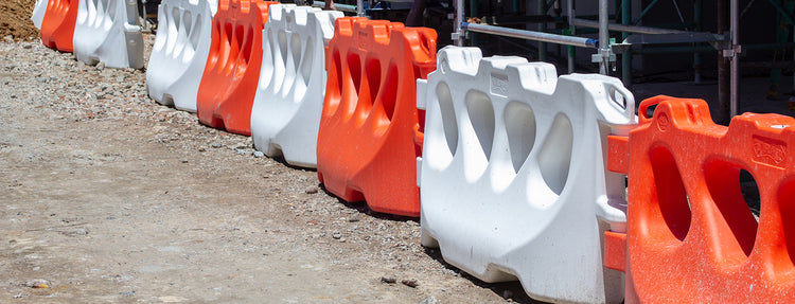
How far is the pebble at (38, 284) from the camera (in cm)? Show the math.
Edge pixels: (24, 283), (49, 283)
Actual span ≈ 12.8 cm
Apparent span = 49 - 24 = 25 px
Focal length ≈ 1090 px
Depth = focal length · actual span / apparent span = 1090 · 12.8 / 25 = 558.1 cm
